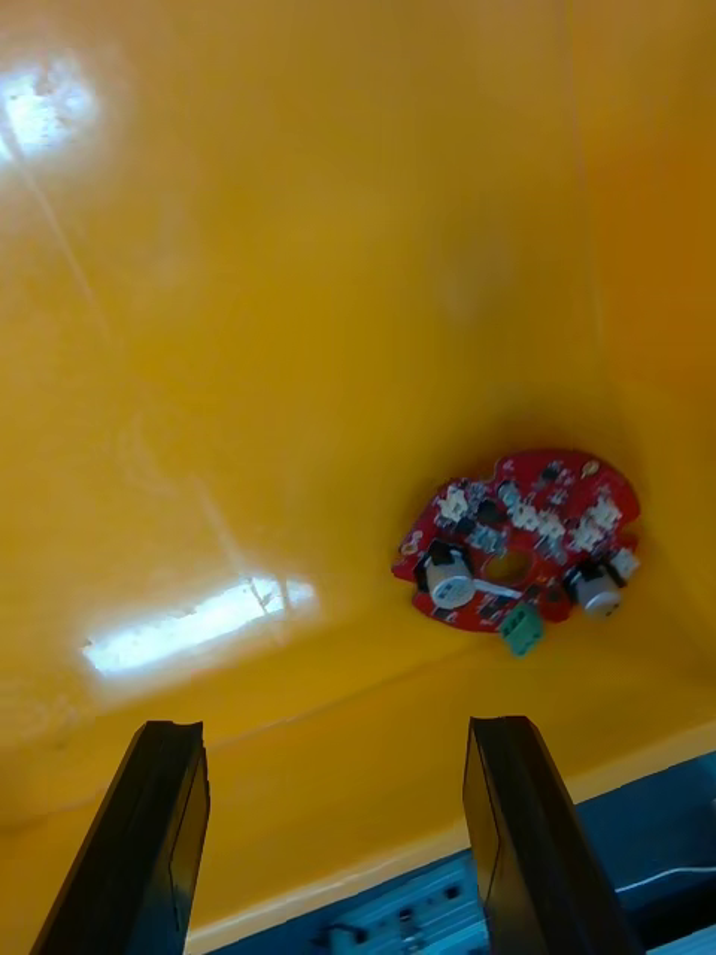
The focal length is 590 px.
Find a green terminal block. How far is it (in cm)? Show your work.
Pixel: (521, 628)
Edges: (508, 642), (537, 613)
Size in the image = √((537 - 508)² + (642 - 613)²) = 41 px
Actual size ≈ 1.7 cm
Depth = focal length · actual size / size in the image = 590 · 1.7 / 41 = 24.5 cm
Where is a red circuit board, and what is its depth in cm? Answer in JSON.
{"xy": [560, 512], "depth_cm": 21.1}
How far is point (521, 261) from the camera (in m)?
0.184
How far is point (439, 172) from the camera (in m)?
0.169
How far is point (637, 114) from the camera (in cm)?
15.2
